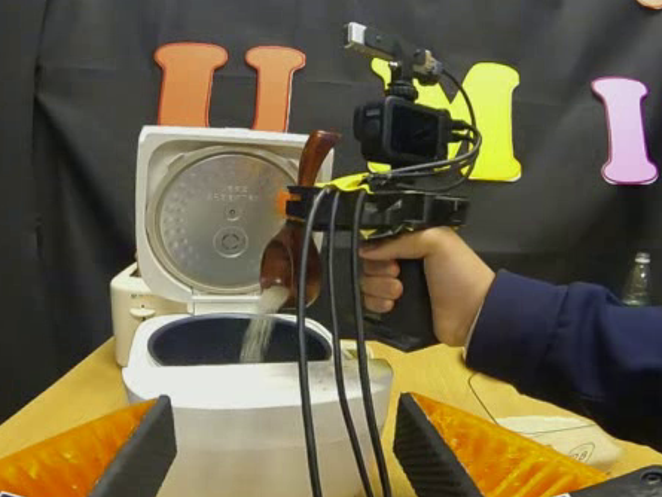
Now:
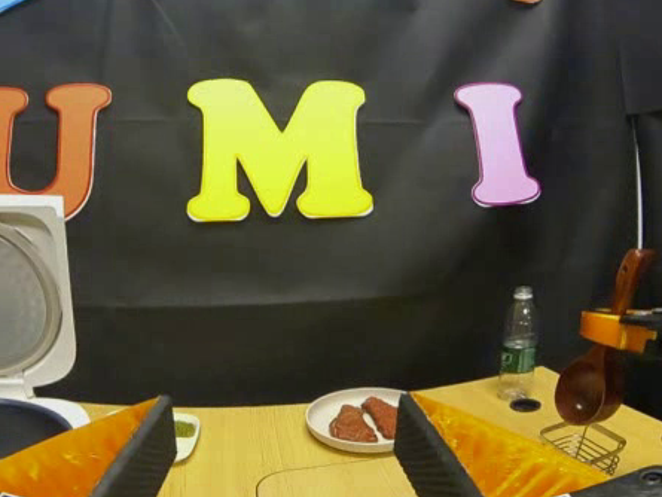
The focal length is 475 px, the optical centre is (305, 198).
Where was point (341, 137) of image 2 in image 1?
[498, 113]
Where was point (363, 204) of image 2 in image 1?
[513, 171]
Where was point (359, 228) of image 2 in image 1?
[507, 191]
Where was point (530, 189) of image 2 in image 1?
[650, 172]
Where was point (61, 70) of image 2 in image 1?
[257, 33]
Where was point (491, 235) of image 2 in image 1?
[616, 208]
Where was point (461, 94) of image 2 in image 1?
[598, 85]
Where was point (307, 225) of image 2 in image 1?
[466, 185]
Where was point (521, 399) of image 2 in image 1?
hidden
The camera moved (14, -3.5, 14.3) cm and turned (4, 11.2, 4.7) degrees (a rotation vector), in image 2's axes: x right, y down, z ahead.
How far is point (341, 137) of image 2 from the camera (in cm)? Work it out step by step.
Same point in image 1: (498, 113)
Lens distortion: too large to triangulate
Estimated depth ≈ 84.4 cm
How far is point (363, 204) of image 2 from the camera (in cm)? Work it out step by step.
Same point in image 1: (513, 171)
Lens distortion: too large to triangulate
Estimated depth ≈ 83.6 cm
